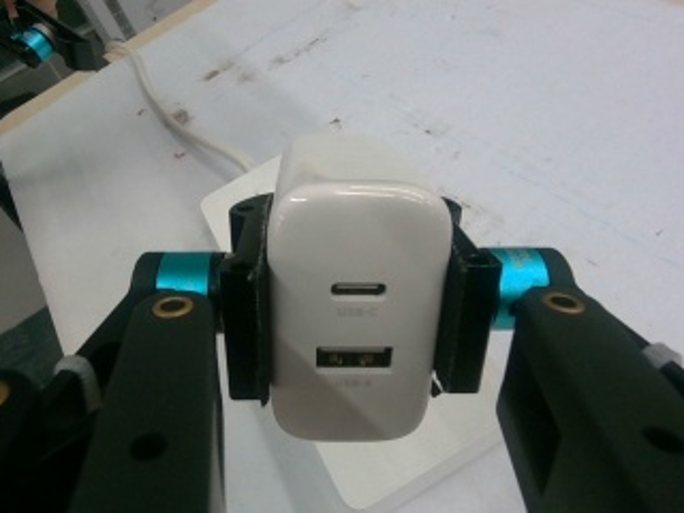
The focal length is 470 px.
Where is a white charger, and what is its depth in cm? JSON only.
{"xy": [358, 238], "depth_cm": 8.6}
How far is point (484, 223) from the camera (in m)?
0.28
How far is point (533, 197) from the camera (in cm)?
28.0
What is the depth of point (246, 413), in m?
0.25
